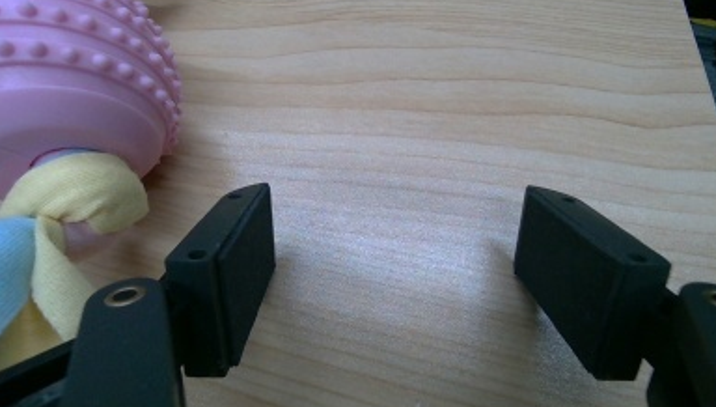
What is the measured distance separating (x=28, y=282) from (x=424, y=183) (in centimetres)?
9.0

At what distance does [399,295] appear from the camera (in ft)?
0.33

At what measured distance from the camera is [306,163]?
0.12 m

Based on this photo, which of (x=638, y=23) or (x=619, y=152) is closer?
(x=619, y=152)

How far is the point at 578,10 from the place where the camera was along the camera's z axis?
15.1 cm

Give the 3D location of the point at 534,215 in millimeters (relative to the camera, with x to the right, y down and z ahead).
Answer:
(37, 3, 85)

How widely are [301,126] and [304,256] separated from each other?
1.69 inches

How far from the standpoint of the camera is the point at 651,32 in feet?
0.48

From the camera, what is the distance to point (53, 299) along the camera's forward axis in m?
0.07

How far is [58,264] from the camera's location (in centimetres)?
7.2

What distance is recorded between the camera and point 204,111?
129 millimetres

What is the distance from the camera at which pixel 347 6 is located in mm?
153

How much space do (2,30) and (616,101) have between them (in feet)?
0.52

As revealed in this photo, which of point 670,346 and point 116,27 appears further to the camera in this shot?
point 116,27

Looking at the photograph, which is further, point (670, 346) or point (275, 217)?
point (275, 217)

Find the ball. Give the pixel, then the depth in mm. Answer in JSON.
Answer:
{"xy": [60, 79], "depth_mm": 76}

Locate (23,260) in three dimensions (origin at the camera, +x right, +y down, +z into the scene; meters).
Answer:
(-0.057, 0.010, 0.070)
